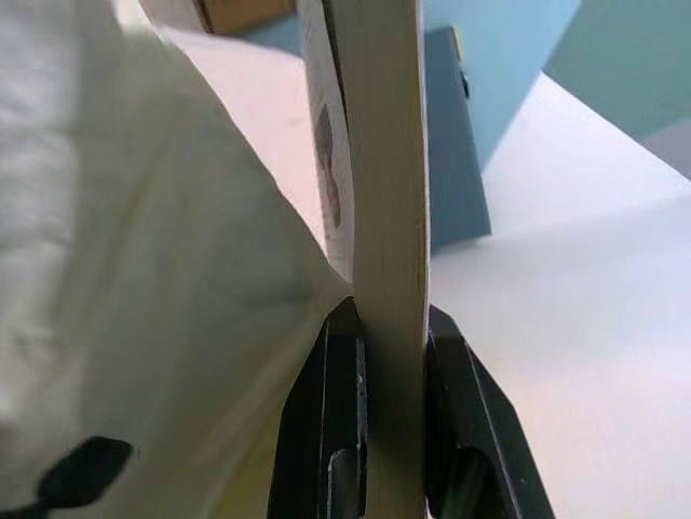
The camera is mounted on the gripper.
lens-to-spot at <384, 85> distance (meters):
0.076
the book at <383, 216> depth value (meters):
0.080
the spot at <397, 201> depth value (meters):
0.078
measured depth of the spot at <354, 132> (meters):
0.083
the book at <383, 216> distance from the spot at <420, 393> (meters):
0.032
Euclidean the spot at <358, 198>–the spot at <354, 132> (meters):
0.012
